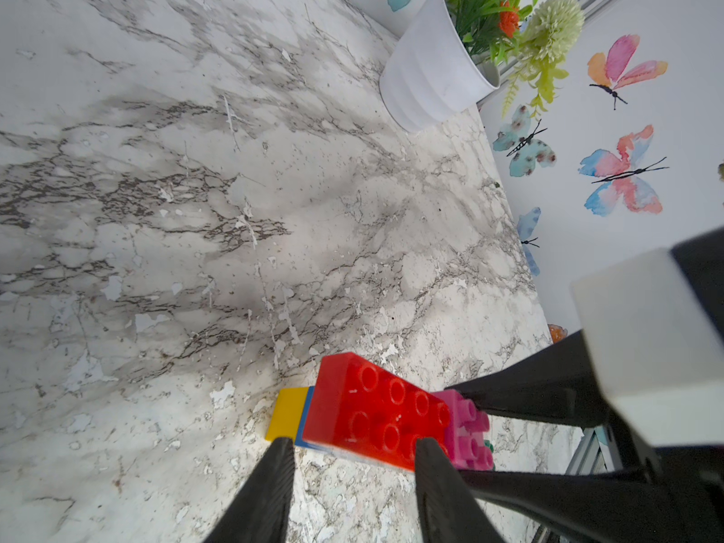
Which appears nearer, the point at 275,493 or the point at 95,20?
the point at 275,493

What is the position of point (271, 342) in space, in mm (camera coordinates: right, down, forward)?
(-67, 49, 219)

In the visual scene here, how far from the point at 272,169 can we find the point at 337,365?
0.656 ft

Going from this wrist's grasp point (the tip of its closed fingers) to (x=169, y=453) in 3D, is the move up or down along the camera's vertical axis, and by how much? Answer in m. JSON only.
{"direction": "down", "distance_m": 0.042}

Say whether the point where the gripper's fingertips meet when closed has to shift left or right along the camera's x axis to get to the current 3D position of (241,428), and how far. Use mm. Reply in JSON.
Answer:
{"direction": "left", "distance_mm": 74}

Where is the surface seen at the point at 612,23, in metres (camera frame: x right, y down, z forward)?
(0.464, -0.433, 0.593)

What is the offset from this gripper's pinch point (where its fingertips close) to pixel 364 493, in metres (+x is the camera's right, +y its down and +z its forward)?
(0.005, 0.112, 0.144)

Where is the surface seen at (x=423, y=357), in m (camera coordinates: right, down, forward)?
(0.066, 0.088, 0.331)

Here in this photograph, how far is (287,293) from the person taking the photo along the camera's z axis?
0.239 m

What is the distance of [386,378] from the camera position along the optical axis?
12.0cm

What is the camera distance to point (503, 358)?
45.7 centimetres

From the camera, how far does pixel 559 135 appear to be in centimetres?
65.9

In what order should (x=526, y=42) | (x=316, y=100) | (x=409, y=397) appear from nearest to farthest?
(x=409, y=397), (x=316, y=100), (x=526, y=42)

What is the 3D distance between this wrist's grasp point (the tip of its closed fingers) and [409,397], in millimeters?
38

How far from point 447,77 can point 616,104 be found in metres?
0.455

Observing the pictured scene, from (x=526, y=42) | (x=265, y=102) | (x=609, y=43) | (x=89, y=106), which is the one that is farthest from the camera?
(x=609, y=43)

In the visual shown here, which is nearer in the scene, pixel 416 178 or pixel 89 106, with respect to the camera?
pixel 89 106

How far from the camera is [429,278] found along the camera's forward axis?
1.250ft

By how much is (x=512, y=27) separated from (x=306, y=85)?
0.757 ft

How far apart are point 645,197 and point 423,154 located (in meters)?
0.444

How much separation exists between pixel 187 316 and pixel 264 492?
0.487ft

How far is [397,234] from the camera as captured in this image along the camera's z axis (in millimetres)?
360

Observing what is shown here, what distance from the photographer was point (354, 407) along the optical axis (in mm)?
108

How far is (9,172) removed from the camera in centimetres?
14.9

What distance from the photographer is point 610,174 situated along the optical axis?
23.97 inches

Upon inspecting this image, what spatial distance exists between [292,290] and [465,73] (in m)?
0.302
